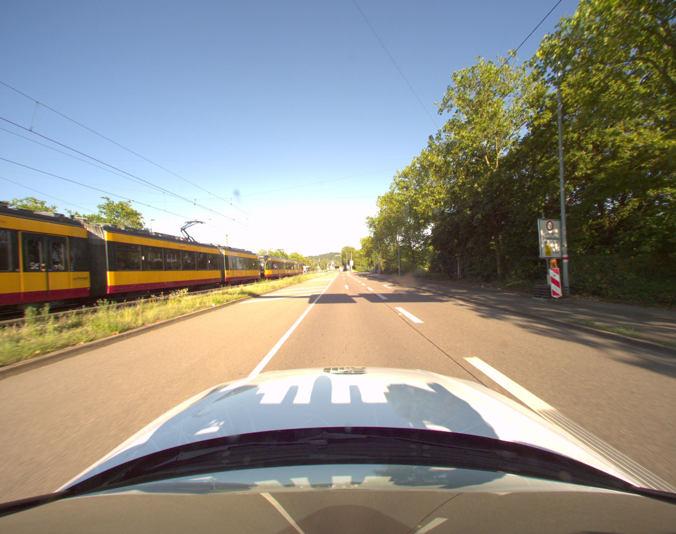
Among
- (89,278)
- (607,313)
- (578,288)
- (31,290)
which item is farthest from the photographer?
(89,278)

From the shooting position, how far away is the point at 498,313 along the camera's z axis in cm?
881

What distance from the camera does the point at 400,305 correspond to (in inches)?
431

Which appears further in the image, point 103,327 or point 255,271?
point 255,271

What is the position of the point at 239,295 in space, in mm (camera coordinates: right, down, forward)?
(-4799, 1377, 12964)

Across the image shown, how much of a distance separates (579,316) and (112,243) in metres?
18.3

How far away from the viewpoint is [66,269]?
1031 cm

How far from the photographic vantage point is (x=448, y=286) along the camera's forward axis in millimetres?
19617

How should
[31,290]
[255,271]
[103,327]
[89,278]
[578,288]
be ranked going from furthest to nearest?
[255,271] > [89,278] > [578,288] > [31,290] > [103,327]

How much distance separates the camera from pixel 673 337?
498 centimetres

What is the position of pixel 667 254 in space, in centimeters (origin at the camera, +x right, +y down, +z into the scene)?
(1009, -37, 791)

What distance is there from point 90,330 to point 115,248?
9.43m

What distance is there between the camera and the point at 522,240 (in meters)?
14.0

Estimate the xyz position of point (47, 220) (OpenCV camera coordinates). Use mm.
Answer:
(-10708, -1695, 9834)

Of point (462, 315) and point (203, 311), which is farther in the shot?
point (203, 311)

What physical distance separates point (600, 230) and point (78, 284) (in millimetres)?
25095

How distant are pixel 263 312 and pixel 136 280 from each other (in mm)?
9065

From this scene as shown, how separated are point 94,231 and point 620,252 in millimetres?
22317

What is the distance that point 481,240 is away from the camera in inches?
601

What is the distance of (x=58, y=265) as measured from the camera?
1018 centimetres

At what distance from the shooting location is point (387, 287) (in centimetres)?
2223

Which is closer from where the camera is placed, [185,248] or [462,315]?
[462,315]

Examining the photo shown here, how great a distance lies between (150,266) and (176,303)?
8.70 metres
